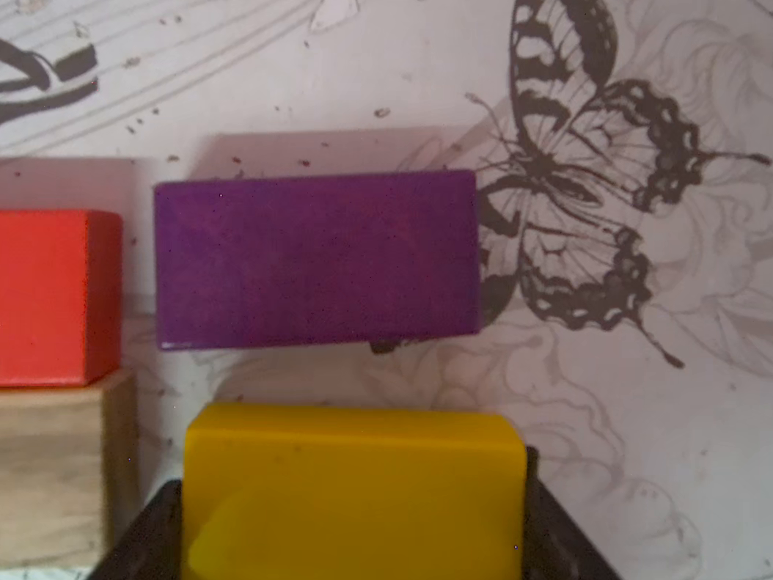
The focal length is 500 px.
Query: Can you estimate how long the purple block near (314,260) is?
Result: 0.058 m
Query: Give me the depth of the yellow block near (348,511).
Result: 0.088 m
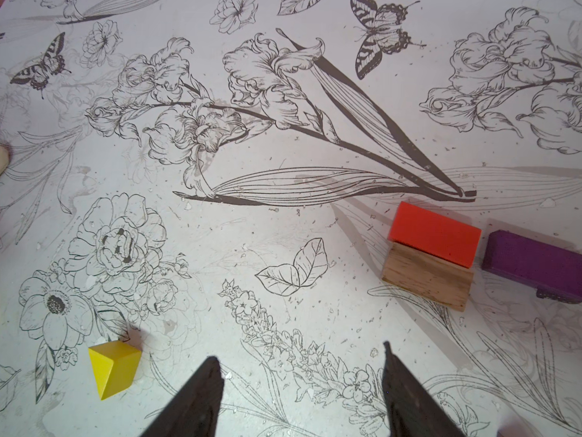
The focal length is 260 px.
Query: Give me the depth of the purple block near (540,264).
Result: 0.182 m
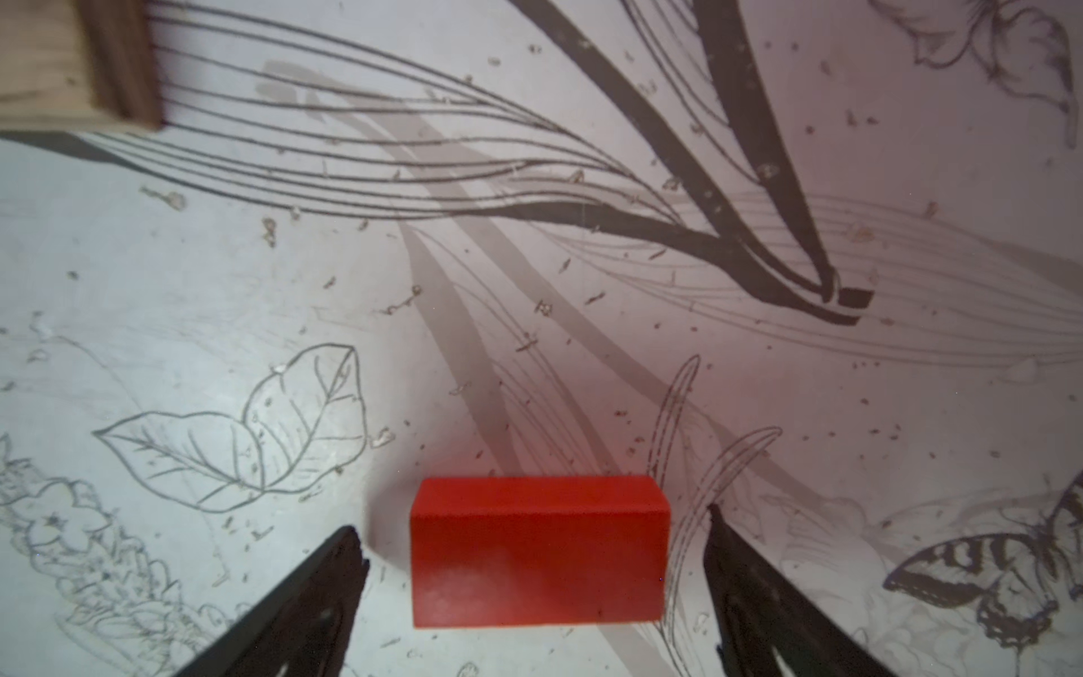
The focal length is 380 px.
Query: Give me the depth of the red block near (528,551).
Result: 0.089 m
